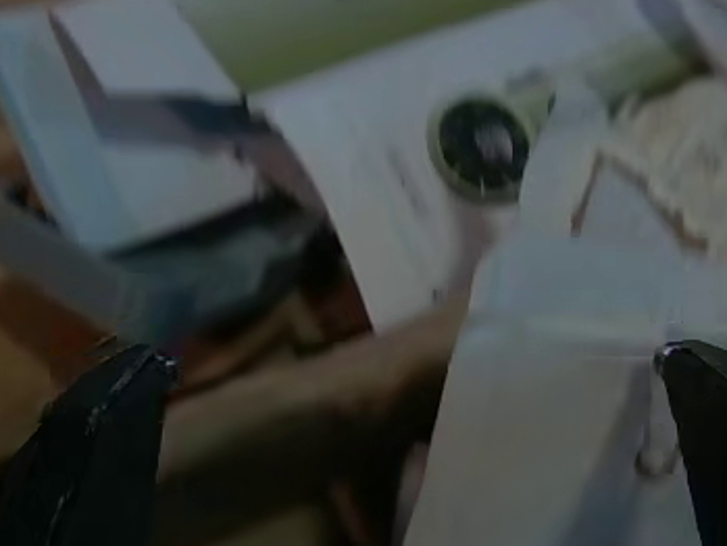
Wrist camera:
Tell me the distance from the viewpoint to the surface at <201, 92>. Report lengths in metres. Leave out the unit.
0.173

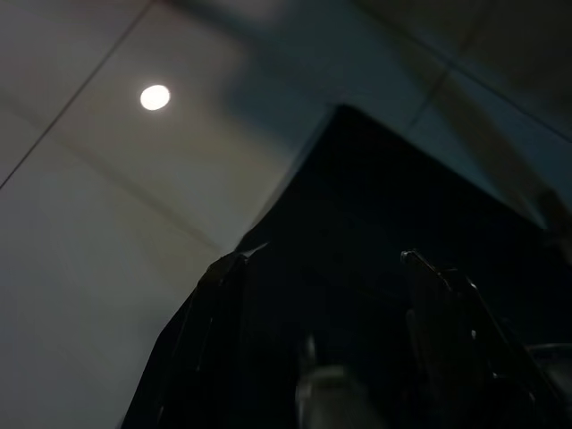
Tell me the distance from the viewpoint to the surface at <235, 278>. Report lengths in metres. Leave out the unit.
0.092

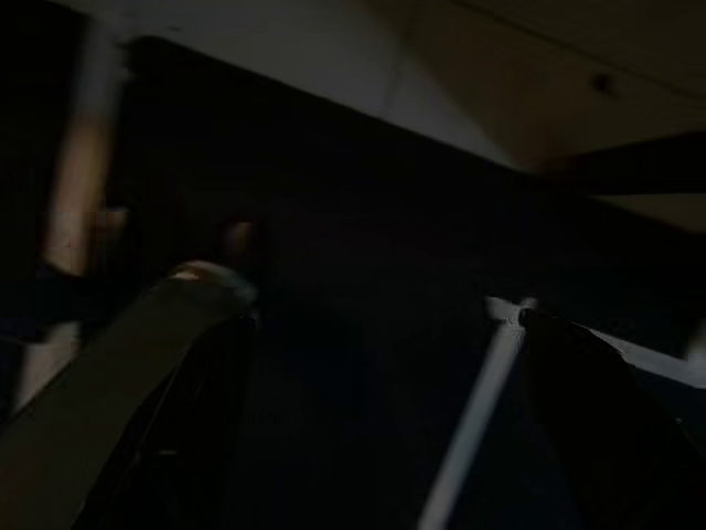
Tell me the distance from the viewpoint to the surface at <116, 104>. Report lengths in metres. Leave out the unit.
0.597

